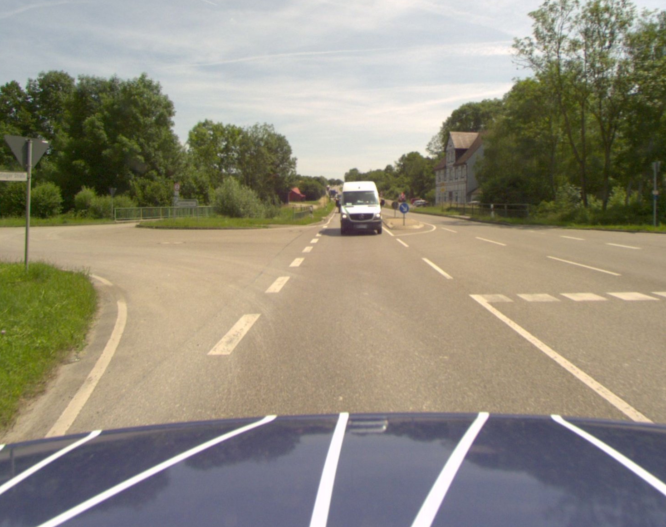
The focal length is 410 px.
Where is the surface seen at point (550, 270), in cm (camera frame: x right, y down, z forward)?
(495, 13, 936)

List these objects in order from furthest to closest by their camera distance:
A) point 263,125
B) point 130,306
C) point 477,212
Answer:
point 263,125, point 477,212, point 130,306

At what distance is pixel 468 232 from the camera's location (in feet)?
66.4

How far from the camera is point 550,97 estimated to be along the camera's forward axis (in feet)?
107

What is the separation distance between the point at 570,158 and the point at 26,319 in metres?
46.6

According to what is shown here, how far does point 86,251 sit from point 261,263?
24.3ft

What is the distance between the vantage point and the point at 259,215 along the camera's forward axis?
32747 mm

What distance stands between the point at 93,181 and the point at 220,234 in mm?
25174

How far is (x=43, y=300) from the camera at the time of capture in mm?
6627

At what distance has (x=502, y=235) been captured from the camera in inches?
731

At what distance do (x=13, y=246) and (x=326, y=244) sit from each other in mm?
12460

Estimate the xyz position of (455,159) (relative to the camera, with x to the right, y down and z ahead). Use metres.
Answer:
(21.79, -18.58, 70.94)

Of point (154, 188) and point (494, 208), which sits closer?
point (494, 208)

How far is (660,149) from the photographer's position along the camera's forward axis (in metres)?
23.8

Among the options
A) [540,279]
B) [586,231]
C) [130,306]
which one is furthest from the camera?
[586,231]

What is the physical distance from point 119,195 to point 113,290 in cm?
3002

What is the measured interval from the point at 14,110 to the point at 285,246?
55308 mm

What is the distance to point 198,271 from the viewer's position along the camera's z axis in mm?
10639

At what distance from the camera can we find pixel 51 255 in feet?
46.0

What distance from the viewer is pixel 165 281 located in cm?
940

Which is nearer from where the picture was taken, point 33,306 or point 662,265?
point 33,306

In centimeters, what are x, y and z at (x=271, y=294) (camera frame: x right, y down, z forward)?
(-112, 54, 787)

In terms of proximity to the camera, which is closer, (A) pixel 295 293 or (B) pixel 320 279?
(A) pixel 295 293
